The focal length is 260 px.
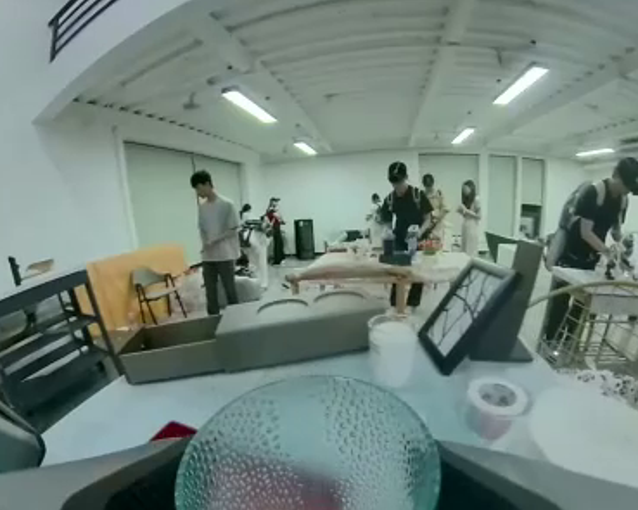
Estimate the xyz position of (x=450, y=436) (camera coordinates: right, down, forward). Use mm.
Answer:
(124, 159, 186)

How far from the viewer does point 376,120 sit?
4.542 m

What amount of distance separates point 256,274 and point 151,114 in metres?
2.871

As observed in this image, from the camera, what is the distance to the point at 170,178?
13.124 ft

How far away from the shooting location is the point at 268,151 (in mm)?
5688

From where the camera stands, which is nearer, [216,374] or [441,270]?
[216,374]

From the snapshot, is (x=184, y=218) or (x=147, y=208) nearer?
(x=147, y=208)

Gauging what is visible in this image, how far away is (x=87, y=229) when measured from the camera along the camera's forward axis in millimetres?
2550

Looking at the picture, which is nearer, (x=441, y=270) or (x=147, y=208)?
(x=441, y=270)

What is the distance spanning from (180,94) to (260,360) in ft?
12.701

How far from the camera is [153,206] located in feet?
11.998

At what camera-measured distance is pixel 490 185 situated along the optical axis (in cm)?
507.4

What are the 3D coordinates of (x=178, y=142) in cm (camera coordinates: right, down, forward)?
(-227.1, -195.2, 406.3)

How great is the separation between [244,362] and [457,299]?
0.314m

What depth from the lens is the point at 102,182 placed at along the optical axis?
2786 mm

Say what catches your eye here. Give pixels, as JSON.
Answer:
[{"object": "glass cup", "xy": [306, 478]}]

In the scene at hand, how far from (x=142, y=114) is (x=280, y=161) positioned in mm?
3015

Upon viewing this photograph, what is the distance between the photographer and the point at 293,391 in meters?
0.084
